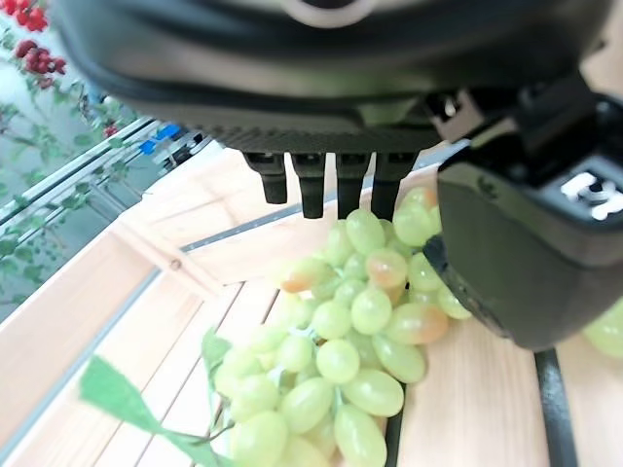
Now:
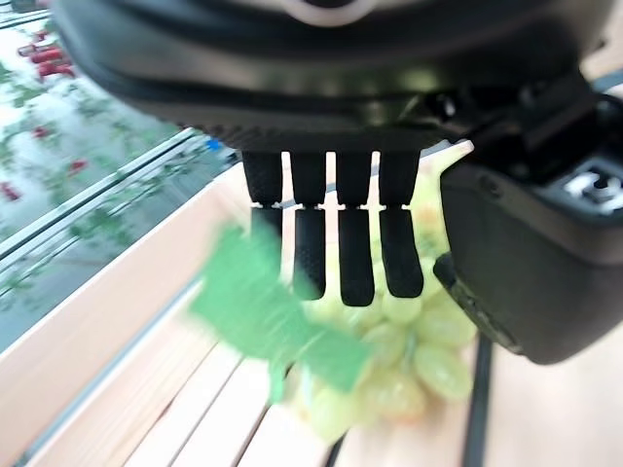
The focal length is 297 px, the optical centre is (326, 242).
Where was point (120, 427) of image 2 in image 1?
out of view
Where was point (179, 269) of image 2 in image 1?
[73, 335]
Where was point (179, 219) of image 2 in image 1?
[69, 276]
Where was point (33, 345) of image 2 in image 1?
out of view
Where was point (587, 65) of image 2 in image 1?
hidden
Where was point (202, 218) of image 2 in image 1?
[100, 270]
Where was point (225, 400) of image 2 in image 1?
out of view
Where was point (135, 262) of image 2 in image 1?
[14, 337]
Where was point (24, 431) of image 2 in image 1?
out of view
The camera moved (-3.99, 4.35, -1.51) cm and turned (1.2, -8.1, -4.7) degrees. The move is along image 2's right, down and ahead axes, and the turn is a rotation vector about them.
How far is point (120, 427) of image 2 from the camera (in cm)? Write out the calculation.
Same point in image 1: out of view, so can't triangulate
Estimated depth ≈ 24.5 cm
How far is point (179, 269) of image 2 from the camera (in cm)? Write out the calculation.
Same point in image 1: (73, 335)
Lens distortion: small
Corrected for the turn = (73, 335) rotated by (-1.2, 8.1, 4.7) degrees = (131, 315)
Shift in x = 131 − 179 = -48 px
Pixels from centre = 131 − 326 = -195 px
Depth = (focal length × move right − pixels from centre × move ahead) / shift = (297 × (-3.99) − (-195) × (-1.51)) / (-48) = (-1185.03 − 294.45) / (-48) = -1479.48 / (-48) = 30.8 cm
